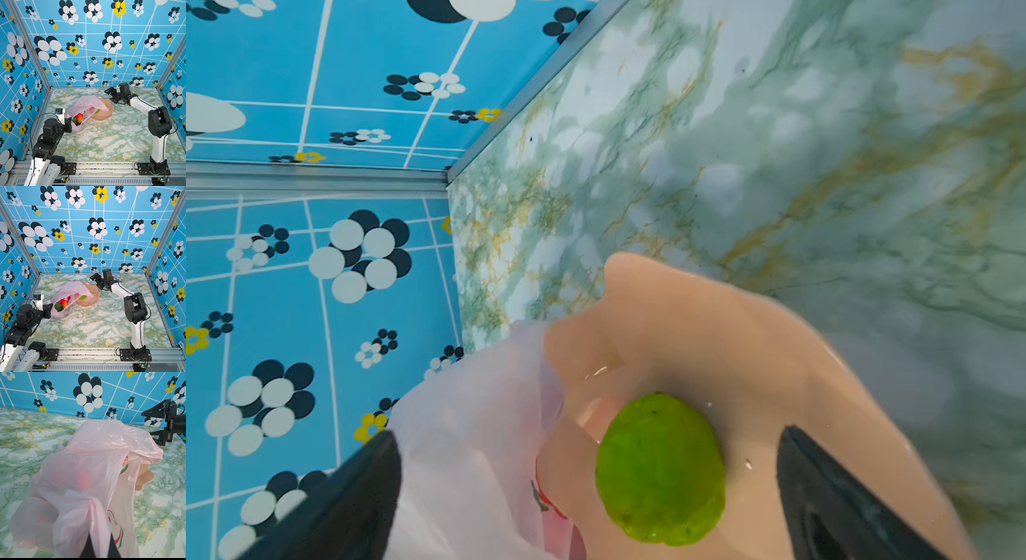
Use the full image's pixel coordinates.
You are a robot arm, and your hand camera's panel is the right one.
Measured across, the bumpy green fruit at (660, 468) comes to 0.071 metres.
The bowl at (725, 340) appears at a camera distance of 0.208 metres.
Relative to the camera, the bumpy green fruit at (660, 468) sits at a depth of 0.203 metres.
